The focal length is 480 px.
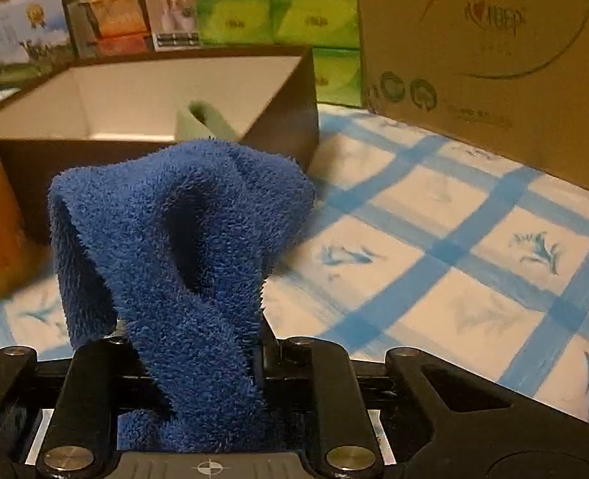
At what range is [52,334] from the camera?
0.34 m

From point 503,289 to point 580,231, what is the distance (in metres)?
0.12

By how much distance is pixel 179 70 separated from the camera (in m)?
0.54

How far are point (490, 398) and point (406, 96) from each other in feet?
1.75

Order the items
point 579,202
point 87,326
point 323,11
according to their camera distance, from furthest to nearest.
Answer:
point 323,11, point 579,202, point 87,326

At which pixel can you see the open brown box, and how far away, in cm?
(159, 120), 59.4 cm

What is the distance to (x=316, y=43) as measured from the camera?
615mm

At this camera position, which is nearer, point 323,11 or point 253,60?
point 253,60

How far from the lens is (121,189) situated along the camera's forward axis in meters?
0.09

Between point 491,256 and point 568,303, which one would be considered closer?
point 568,303

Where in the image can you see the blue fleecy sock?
[179, 236]

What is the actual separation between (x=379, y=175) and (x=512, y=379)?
264 mm

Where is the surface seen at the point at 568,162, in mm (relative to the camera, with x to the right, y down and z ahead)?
(287, -71, 436)

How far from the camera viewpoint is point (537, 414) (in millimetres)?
74

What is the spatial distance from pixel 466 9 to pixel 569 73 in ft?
0.41

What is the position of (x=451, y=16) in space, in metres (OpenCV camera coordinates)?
(0.175, -0.230, 0.455)

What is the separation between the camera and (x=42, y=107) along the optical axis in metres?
0.53

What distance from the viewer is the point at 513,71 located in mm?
434

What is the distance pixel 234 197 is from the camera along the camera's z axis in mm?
103
